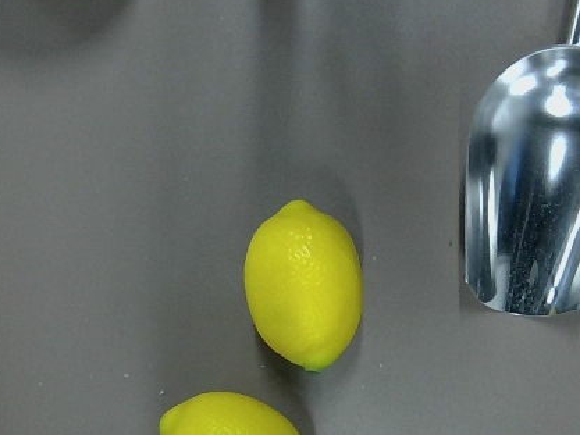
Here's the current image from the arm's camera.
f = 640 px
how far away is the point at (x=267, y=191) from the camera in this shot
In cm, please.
40 centimeters

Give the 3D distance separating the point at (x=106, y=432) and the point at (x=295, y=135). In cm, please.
22 centimeters

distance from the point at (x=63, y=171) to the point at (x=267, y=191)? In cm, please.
13 centimeters

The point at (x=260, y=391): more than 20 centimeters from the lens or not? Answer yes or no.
yes

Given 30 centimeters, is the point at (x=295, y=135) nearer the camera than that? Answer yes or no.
no

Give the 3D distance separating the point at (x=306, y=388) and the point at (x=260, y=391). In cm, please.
3 centimeters

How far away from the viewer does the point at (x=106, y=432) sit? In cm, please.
39 centimeters

